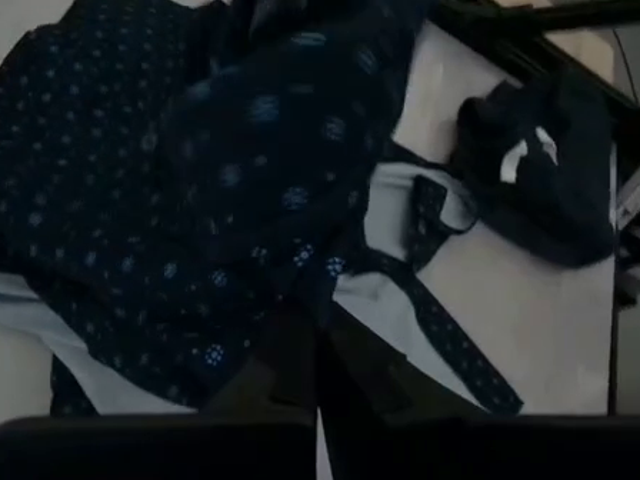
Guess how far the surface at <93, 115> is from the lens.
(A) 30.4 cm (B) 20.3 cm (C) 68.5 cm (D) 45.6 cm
A
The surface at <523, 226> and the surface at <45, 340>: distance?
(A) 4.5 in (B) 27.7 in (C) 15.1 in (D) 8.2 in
C
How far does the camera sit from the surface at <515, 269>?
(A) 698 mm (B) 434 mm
B
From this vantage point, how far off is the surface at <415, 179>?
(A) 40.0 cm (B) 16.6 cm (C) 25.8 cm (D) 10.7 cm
A
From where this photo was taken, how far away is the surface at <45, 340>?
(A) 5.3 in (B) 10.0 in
B
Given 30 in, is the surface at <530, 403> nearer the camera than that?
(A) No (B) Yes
B
